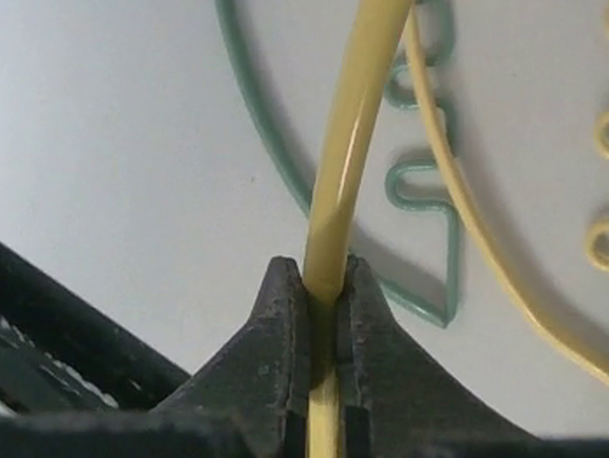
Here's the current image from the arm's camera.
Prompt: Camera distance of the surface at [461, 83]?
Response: 336 mm.

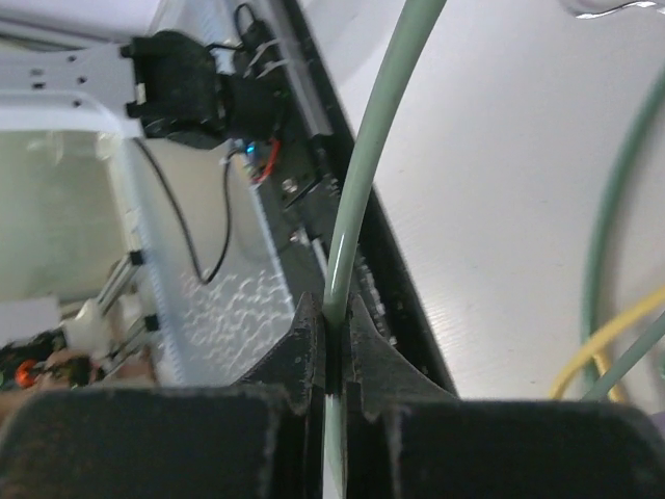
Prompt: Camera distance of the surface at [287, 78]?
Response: 447 mm.

